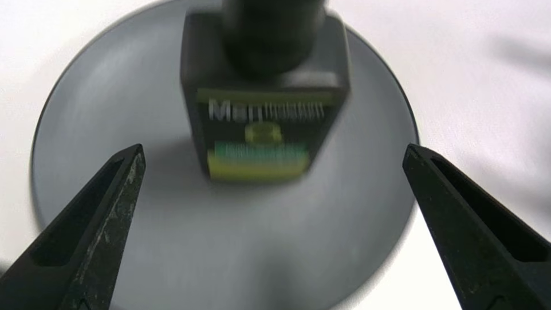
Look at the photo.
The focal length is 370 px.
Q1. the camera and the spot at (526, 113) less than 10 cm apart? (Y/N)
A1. N

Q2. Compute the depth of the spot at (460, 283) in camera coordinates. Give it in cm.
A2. 9.6 cm

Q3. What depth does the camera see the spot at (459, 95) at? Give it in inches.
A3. 10.7 in

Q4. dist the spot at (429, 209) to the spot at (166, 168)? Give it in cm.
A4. 16.2 cm

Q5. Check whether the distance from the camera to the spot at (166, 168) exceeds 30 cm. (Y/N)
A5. N

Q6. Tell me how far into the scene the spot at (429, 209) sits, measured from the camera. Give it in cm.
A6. 11.1 cm

